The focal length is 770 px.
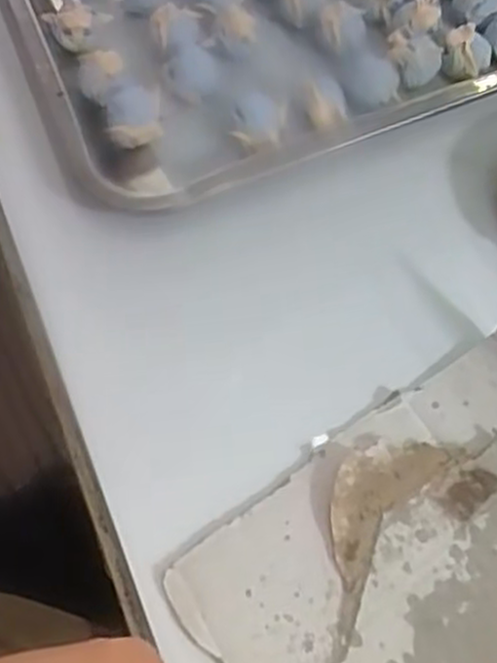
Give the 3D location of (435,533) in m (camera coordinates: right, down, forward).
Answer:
(0.069, 0.073, 0.295)

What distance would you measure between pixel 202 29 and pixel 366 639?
300 millimetres

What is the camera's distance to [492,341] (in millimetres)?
327

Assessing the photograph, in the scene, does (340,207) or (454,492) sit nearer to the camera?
(454,492)

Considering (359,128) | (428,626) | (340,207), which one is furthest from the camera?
(340,207)

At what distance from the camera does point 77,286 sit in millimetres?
497

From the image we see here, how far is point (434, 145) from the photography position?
37.6 cm

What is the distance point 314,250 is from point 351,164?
2.82 inches

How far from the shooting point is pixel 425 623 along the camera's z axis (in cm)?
28.3

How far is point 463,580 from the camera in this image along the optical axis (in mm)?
289

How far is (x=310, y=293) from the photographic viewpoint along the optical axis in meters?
0.462

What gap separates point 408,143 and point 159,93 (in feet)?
0.432

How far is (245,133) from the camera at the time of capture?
0.374 metres

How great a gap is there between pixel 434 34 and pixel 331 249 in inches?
5.11

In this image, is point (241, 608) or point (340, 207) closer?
point (241, 608)

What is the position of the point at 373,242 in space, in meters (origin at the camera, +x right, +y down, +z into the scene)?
(0.070, -0.050, 0.425)

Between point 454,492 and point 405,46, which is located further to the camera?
point 405,46

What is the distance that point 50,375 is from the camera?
346 millimetres

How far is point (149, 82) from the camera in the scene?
15.44 inches

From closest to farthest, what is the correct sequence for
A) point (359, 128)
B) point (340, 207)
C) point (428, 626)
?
point (428, 626) → point (359, 128) → point (340, 207)

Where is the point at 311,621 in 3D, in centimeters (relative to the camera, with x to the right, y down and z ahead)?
(2.2, 10.0, 28.7)

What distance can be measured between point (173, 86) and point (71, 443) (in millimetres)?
186

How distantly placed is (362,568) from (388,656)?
0.029 meters
